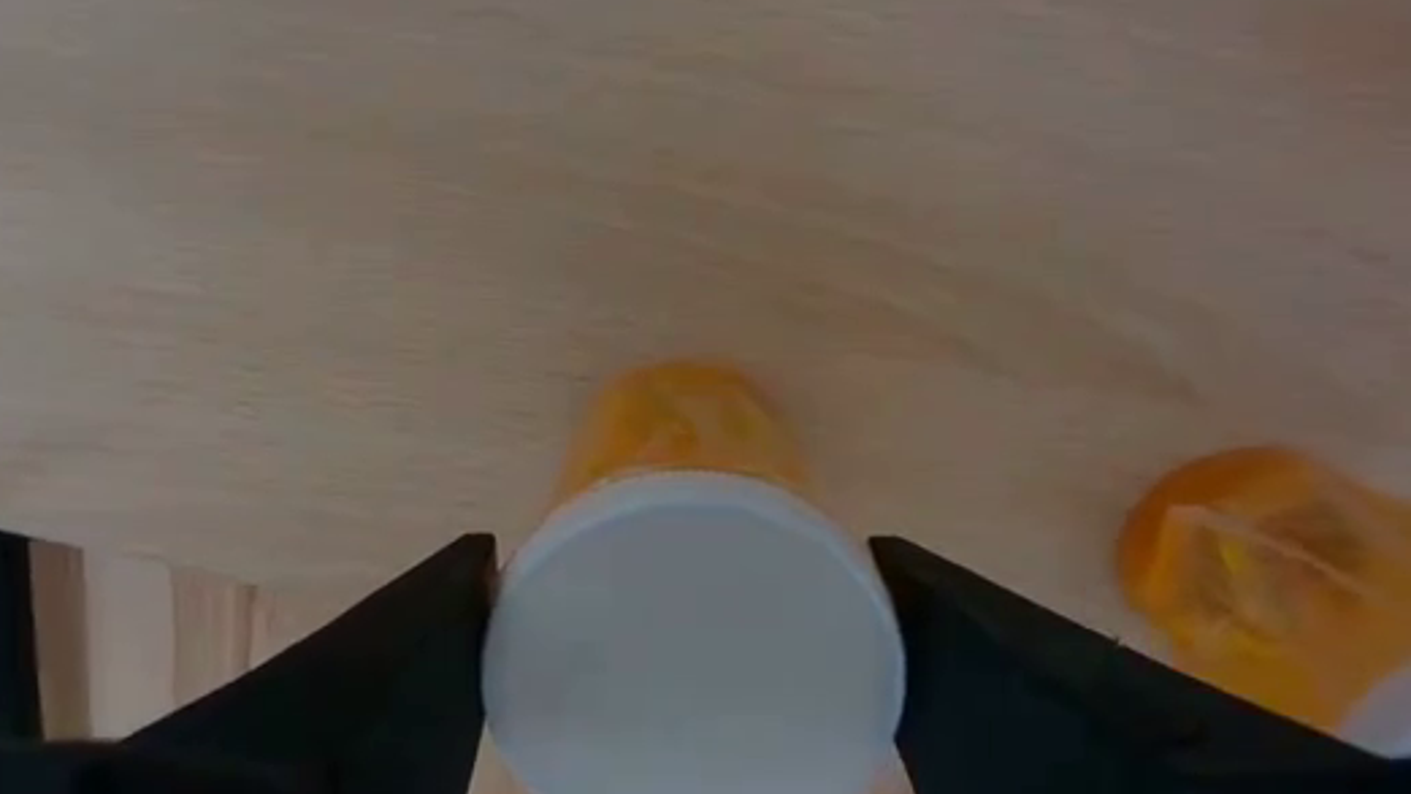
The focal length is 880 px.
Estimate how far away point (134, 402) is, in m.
0.17
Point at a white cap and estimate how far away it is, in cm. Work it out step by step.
Position in the image: (697, 649)
Edge pixels: (489, 640), (904, 686)
Size in the image = √((904 − 489)² + (686 − 640)²) = 418 px
Physical size ≈ 4.2 cm
Depth = focal length × physical size / size in the image = 880 × 4.2 / 418 = 8.8 cm
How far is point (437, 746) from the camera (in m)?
0.08
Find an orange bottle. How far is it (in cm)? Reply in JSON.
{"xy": [1298, 575], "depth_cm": 13.8}
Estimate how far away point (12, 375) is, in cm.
17.2
